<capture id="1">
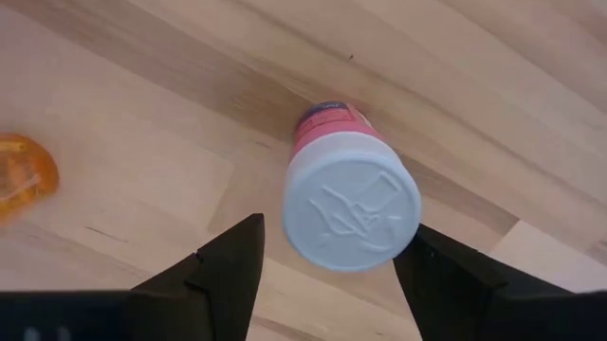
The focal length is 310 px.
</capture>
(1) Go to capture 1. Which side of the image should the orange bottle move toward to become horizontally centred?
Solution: right
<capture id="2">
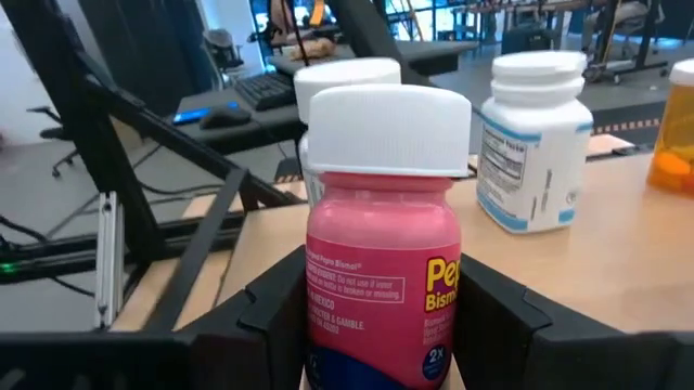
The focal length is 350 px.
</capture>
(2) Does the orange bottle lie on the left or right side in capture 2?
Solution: right
